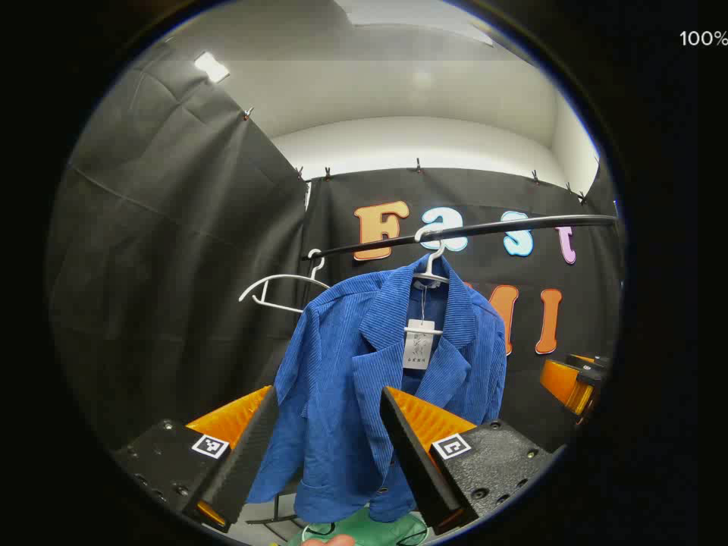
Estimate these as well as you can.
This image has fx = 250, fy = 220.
**For this image, determine the depth of the blue corduroy jacket at (371,378). Report lengths in centimeters. Roughly is fine. Number only.**
29

**Need the farther of point (414,299) and point (362,218) from the camera.**
point (362,218)

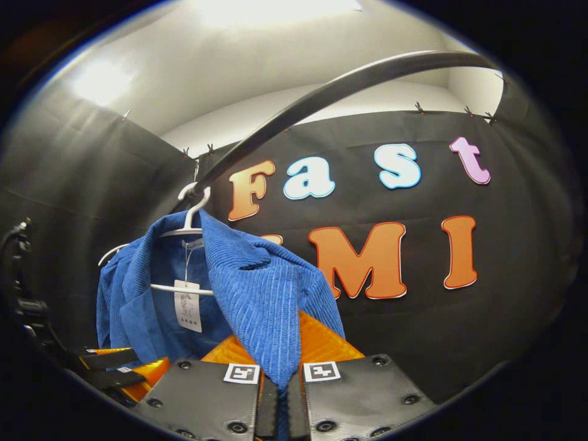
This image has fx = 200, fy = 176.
**For this image, determine the depth of the jacket at (258,294). Report lengths in centimeters. Roughly is fine. Number only.**
12

**Need the farther of point (160,226) and point (416,130) from the camera.**
point (416,130)

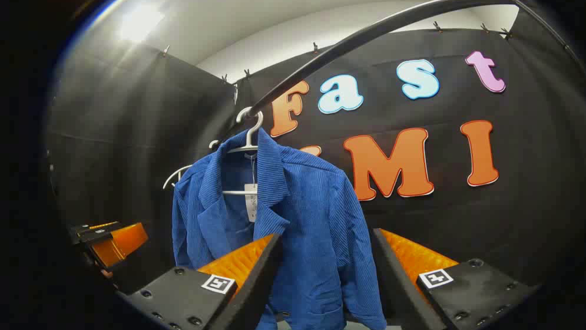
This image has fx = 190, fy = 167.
**For this image, determine the depth of point (235,182). Report lengths in centimeters. Roughly is fine. Number only.**
42

**Need the farther of point (279,40) and the rail at (367,33) from the camera.**
point (279,40)

